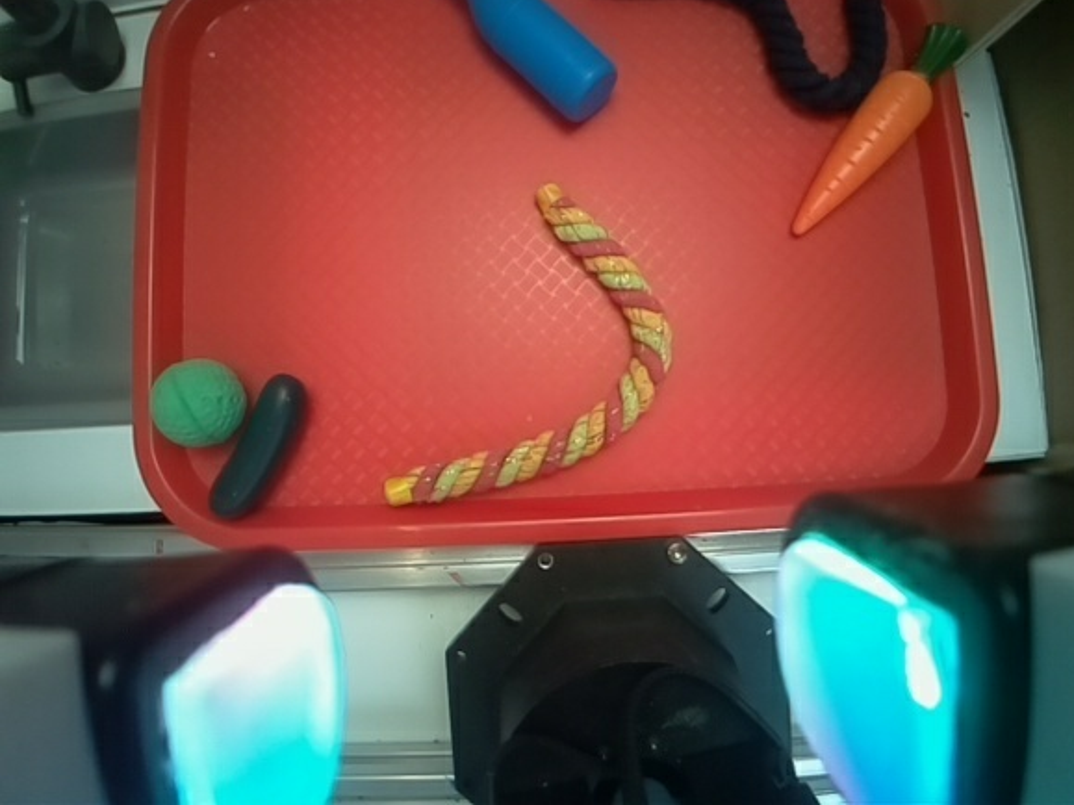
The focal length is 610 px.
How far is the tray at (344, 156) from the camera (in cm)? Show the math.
Physical size ~ 42.2 cm
Edges: (135, 255), (975, 214)
Size in the image = sqrt((975 - 135)**2 + (255 - 214)**2) = 841 px
Depth = focal length * physical size / size in the image = 610 * 42.2 / 841 = 30.6 cm
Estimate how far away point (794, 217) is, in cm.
31.0
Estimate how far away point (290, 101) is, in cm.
31.0
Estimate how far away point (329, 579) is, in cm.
29.9
